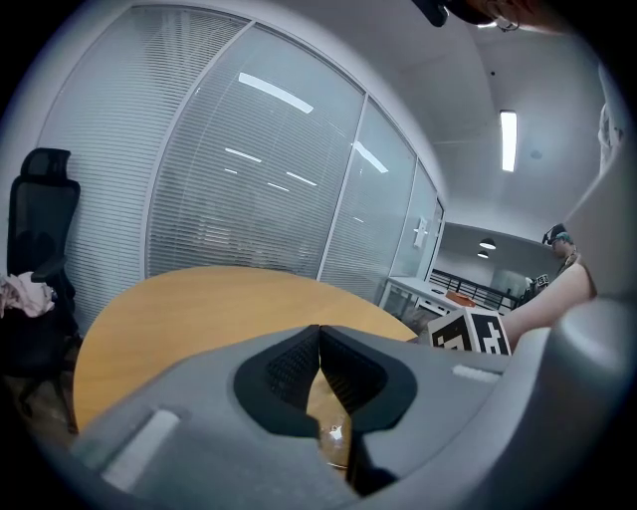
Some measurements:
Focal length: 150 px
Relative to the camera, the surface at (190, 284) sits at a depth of 423 mm.
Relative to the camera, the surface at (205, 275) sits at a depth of 530 mm.
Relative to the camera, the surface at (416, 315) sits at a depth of 2518 mm.
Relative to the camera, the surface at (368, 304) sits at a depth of 723 mm.
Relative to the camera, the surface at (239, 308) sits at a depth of 407 mm.
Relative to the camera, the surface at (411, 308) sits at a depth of 2823 mm.
